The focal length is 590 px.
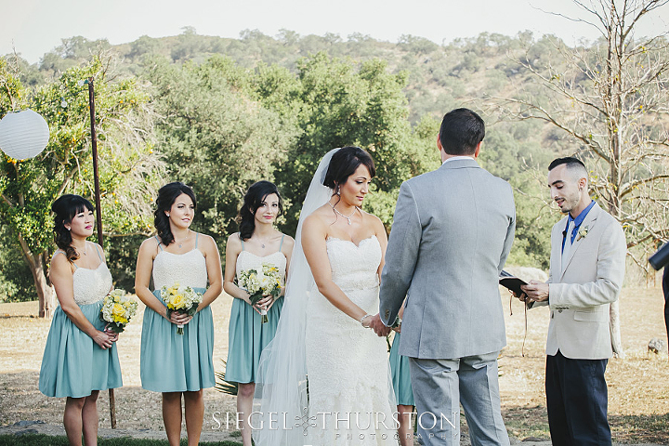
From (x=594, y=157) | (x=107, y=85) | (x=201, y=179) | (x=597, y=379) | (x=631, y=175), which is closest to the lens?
(x=597, y=379)

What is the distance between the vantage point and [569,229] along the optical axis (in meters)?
3.86

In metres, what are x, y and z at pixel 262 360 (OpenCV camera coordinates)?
(-0.49, 0.94, 4.07)

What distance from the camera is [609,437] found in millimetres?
3521

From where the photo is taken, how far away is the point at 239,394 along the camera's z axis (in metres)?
4.80

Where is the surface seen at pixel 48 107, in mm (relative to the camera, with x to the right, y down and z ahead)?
(-6499, -2631, 13477)

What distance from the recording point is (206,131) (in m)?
20.2

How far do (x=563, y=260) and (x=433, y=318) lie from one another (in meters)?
1.44

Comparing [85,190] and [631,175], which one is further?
[85,190]

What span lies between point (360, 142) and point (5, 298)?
14657mm

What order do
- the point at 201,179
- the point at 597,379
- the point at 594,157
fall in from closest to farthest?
the point at 597,379 < the point at 594,157 < the point at 201,179

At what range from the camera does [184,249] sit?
462 cm

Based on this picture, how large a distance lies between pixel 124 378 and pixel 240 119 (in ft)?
39.3

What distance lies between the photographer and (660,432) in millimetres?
6016

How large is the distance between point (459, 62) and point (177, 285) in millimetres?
79380

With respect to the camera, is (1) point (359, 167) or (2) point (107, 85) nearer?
(1) point (359, 167)

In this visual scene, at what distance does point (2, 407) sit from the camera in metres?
8.22

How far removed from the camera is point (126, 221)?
47.0 ft

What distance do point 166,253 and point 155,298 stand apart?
354 millimetres

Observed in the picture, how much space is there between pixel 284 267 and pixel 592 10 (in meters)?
7.25

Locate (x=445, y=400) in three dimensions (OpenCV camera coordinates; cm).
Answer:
(52, 82, 275)

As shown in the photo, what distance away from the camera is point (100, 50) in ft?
45.9
